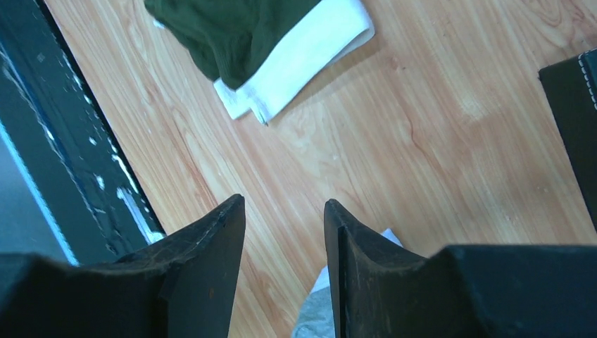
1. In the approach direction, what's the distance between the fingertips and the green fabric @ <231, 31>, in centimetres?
Only counting the approach direction, the green fabric @ <231, 31> is forward of the fingertip plane by 15.9 cm.
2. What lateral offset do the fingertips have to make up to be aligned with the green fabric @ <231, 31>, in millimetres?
The side offset from the fingertips to the green fabric @ <231, 31> works out to 47 mm left.
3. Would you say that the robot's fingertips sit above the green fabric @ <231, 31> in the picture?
No.
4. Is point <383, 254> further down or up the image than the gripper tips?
In the image, point <383, 254> appears further down.
